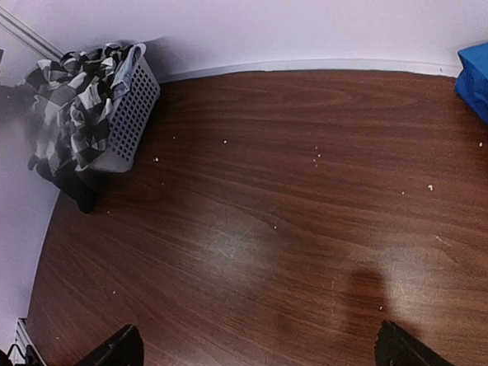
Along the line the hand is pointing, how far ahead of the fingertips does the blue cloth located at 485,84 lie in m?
roughly 0.170 m
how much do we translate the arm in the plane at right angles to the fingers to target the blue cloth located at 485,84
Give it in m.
right: 0.233 m; up: 0.110 m
